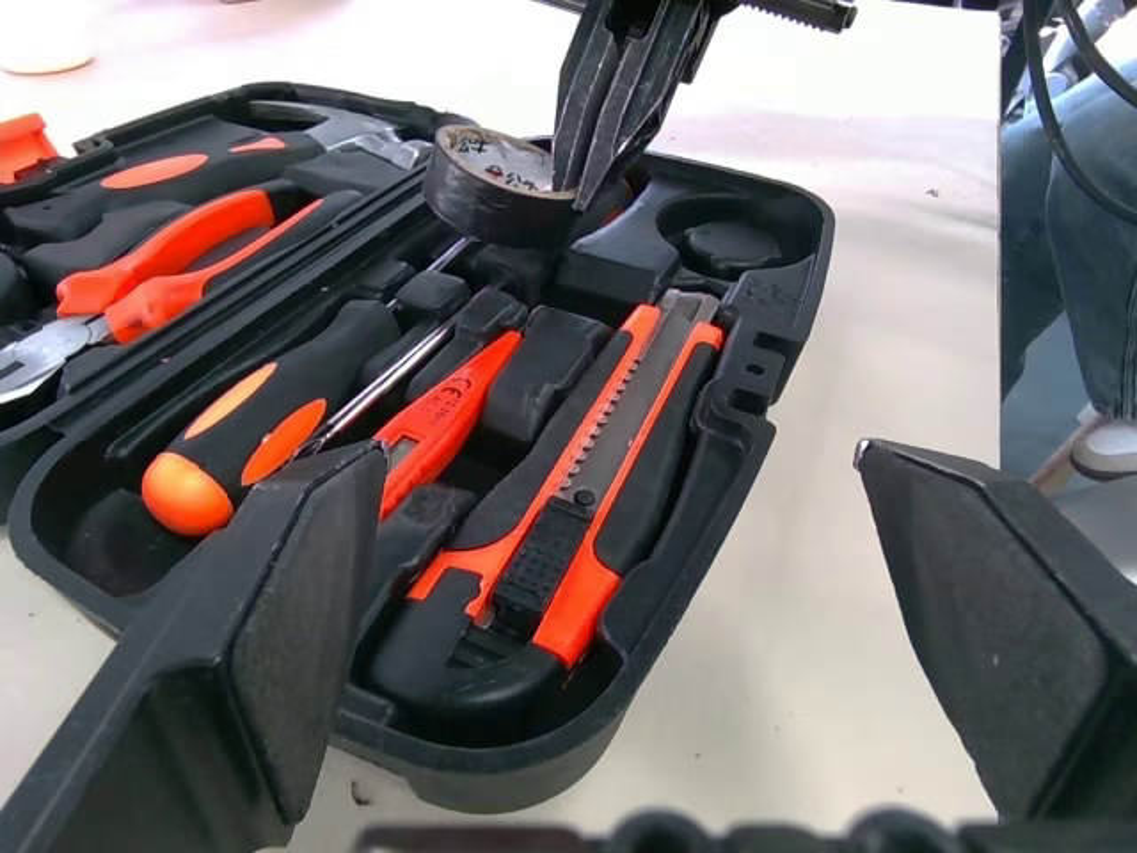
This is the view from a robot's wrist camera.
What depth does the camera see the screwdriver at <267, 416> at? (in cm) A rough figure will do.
17
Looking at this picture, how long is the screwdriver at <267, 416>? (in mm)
84
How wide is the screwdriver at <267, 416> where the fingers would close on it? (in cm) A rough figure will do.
2
